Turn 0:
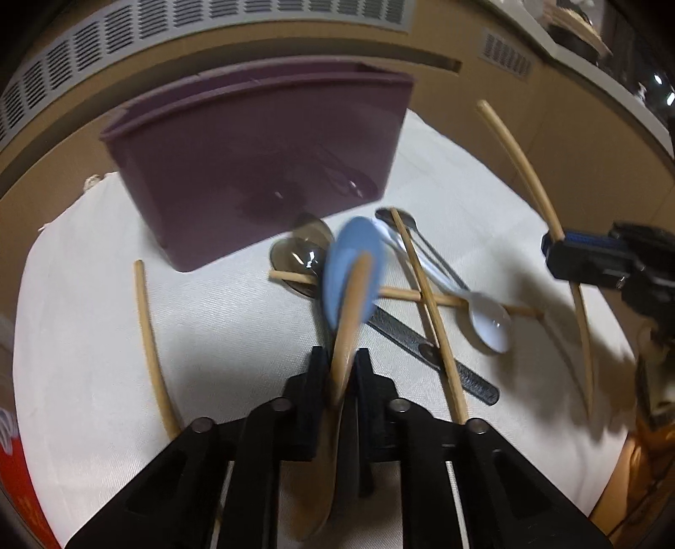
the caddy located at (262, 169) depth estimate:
12.5 cm
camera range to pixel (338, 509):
9.0 cm
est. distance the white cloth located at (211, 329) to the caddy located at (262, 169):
9.3 cm
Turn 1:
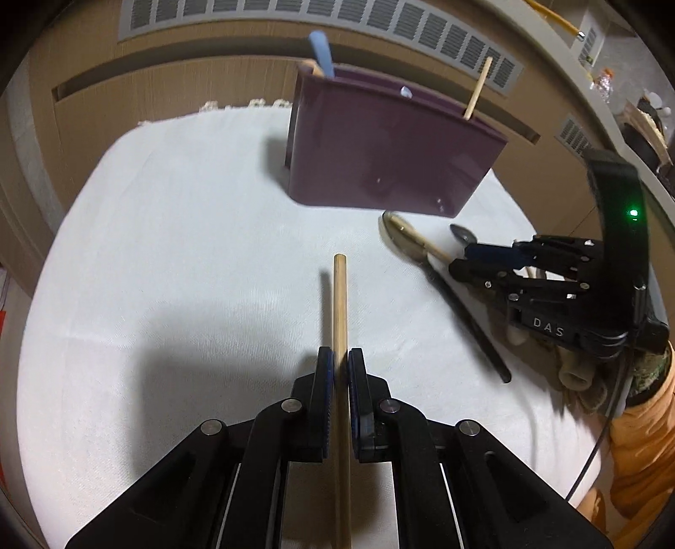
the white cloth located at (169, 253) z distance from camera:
14.6 cm
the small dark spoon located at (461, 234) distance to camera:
23.4 cm
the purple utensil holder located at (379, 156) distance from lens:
17.2 cm
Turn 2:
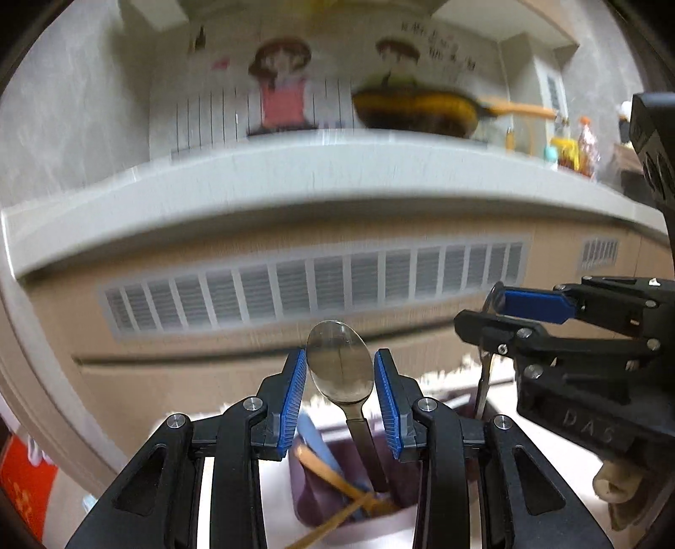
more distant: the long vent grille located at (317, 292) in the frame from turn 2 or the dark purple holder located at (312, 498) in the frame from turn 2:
the long vent grille
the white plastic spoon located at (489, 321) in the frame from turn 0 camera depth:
14.1 cm
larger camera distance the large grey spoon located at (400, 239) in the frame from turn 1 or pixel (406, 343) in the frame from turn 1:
the large grey spoon located at (400, 239) in the frame from turn 1
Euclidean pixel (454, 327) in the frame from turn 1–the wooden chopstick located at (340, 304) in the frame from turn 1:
9.0 cm
